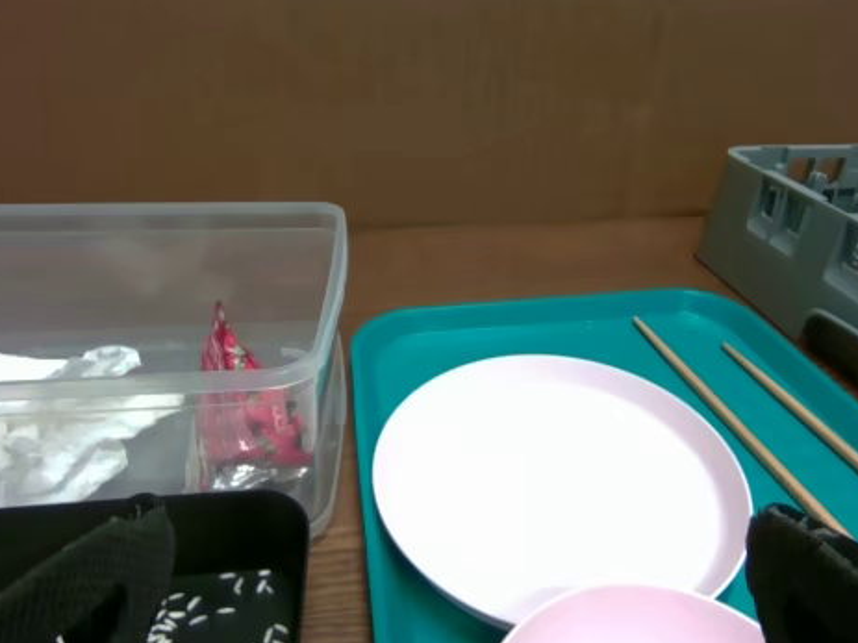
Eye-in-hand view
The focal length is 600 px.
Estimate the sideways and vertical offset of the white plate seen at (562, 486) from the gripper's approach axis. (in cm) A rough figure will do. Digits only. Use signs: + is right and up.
5, -15
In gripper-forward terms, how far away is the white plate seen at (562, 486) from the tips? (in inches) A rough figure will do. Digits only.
7
